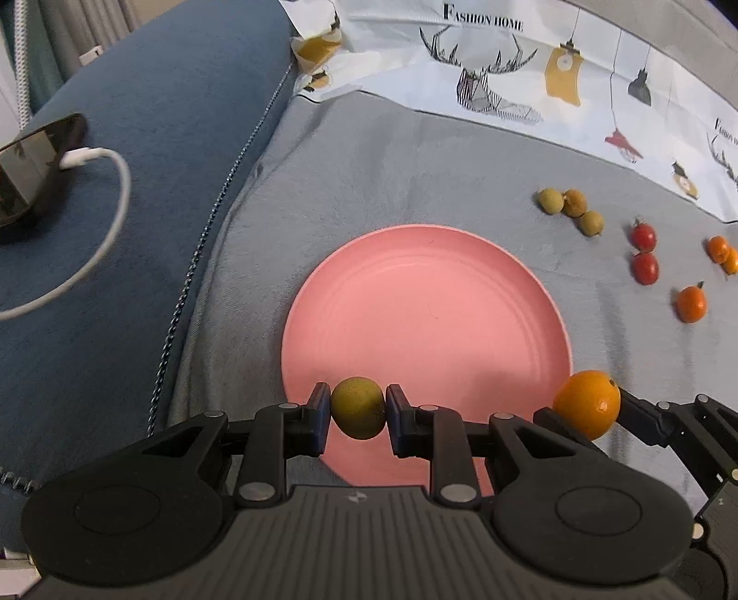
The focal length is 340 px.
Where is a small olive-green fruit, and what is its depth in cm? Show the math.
Position in the image: (357, 406)
Edge pixels: (358, 376), (358, 440)
Size in the image = 440 - 376 = 64 px
Actual size ≈ 2.5 cm
Distance = focal length * actual size / size in the image = 340 * 2.5 / 64 = 13.3 cm
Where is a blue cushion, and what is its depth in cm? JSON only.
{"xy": [161, 138], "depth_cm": 17.7}
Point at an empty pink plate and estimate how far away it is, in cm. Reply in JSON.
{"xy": [428, 300], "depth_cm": 24.8}
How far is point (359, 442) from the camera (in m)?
0.205
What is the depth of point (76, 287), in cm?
12.2
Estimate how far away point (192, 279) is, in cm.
22.7
